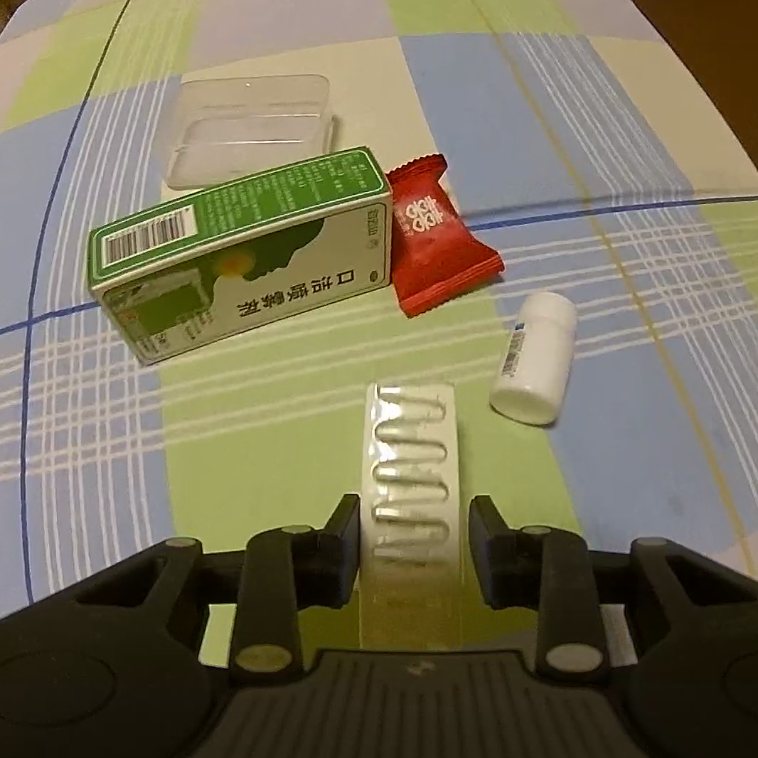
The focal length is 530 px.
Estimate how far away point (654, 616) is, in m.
0.073
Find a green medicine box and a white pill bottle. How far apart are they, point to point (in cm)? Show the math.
Green medicine box: at (240, 254), depth ≈ 17.8 cm
White pill bottle: at (537, 360), depth ≈ 19.0 cm
Gap across the image ≈ 11.2 cm
Depth gap = 19.0 - 17.8 = 1.2 cm
Total distance = √(gap across the image² + depth gap²) = √(11.2² + 1.2²) = 11.3 cm
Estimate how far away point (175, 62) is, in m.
0.285
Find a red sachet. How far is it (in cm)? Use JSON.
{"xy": [433, 239], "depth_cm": 21.8}
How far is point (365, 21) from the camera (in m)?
0.313
